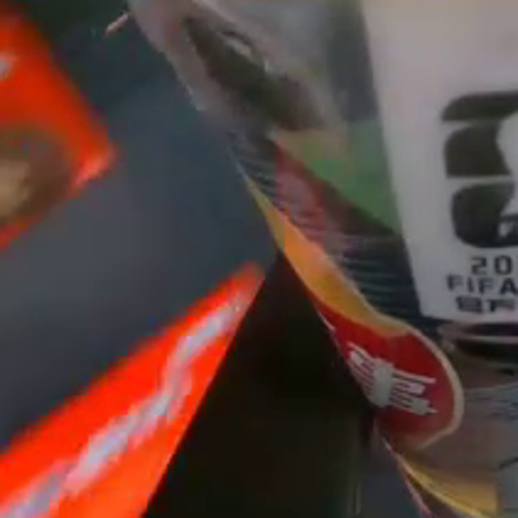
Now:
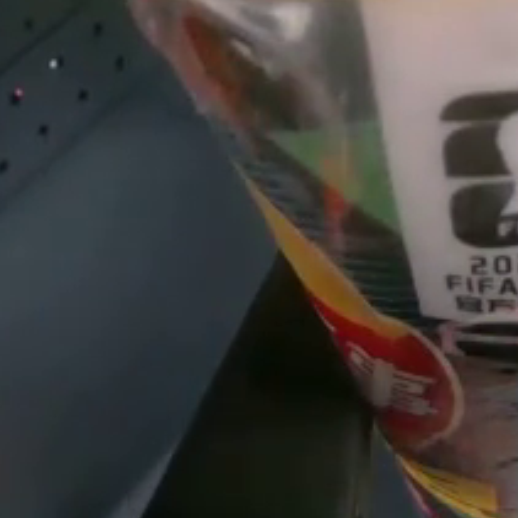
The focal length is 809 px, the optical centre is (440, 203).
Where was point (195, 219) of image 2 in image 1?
hidden
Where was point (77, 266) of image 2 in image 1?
hidden
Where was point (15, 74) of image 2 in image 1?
out of view
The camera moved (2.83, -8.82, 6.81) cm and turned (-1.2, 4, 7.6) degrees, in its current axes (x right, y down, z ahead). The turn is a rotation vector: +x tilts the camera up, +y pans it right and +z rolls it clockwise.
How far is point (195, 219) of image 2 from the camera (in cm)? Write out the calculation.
In image 1: hidden, so can't triangulate
Depth by eye ≈ 35.5 cm
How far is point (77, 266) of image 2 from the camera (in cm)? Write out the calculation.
In image 1: hidden, so can't triangulate
Depth by eye ≈ 34.7 cm
